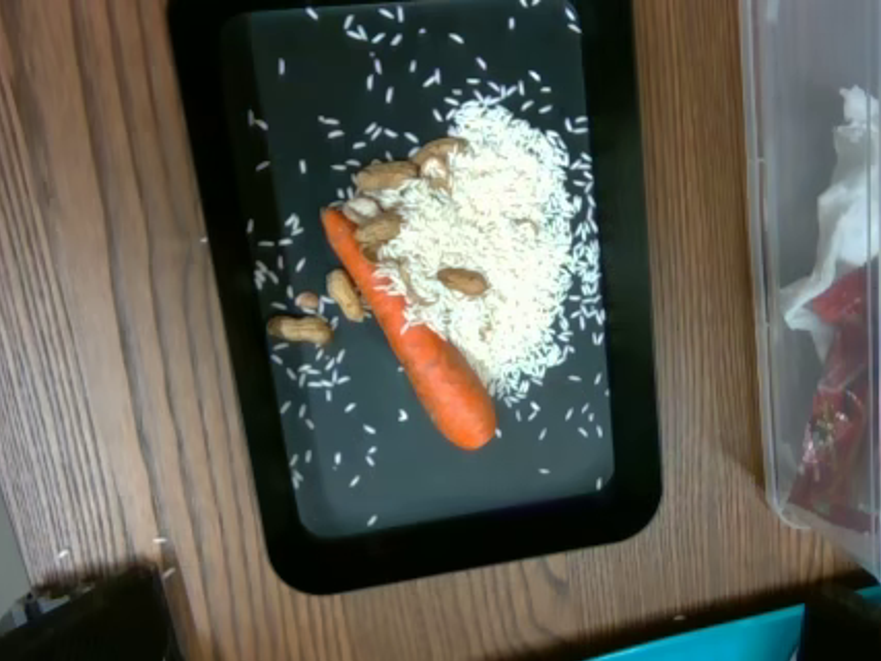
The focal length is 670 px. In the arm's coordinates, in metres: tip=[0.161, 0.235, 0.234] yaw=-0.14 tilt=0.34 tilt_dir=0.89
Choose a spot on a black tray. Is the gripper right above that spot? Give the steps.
Black tray: pixel (448, 509)
Spot straight below the gripper: (395, 363)
Gap right in the picture ~ 0.027 m
Gap up in the picture ~ -0.076 m
Picture right, in the arm's axes = (cos(yaw), sin(yaw)) = (cos(-0.14), sin(-0.14)) = (0.990, -0.140)
Picture up, in the arm's axes = (-sin(yaw), cos(yaw)) = (0.140, 0.990)
Move = gap right * picture right + gap up * picture up = 0.027 * (0.990, -0.140) + (-0.076) * (0.140, 0.990) = (0.016, -0.079) m
Goal = tip + move = (0.161, 0.235) + (0.016, -0.079) = (0.177, 0.156) m
Distance to move = sqrt(0.016**2 + (-0.079)**2) = 0.081 m
Lined up (within 0.02 m)? 0.081 >= 0.02, so no
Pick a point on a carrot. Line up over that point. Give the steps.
Carrot: pixel (452, 395)
Spot straight below the gripper: (395, 363)
Gap right in the picture ~ 0.026 m
Gap up in the picture ~ -0.012 m
Picture right, in the arm's axes = (cos(yaw), sin(yaw)) = (cos(-0.14), sin(-0.14)) = (0.990, -0.140)
Picture up, in the arm's axes = (-sin(yaw), cos(yaw)) = (0.140, 0.990)
Move = gap right * picture right + gap up * picture up = 0.026 * (0.990, -0.140) + (-0.012) * (0.140, 0.990) = (0.024, -0.016) m
Goal = tip + move = (0.161, 0.235) + (0.024, -0.016) = (0.185, 0.219) m
Distance to move = sqrt(0.024**2 + (-0.016)**2) = 0.029 m
Lined up already (within 0.02 m)? 0.029 >= 0.02, so no
